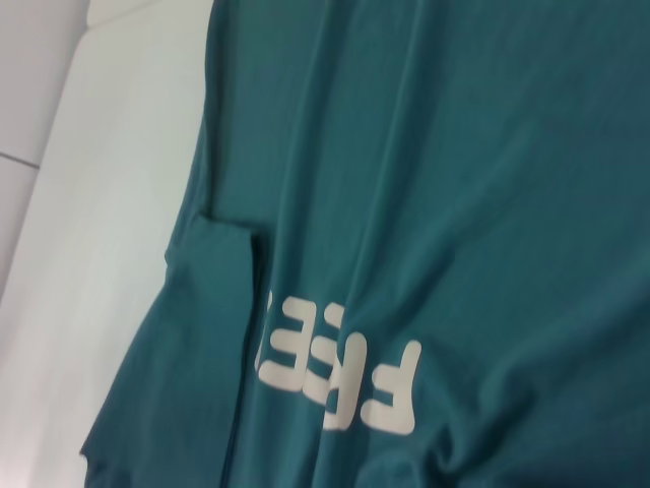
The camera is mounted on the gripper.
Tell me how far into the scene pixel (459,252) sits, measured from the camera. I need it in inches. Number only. 12.1
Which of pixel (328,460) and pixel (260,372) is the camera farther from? pixel (260,372)
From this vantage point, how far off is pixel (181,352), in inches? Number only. 17.7
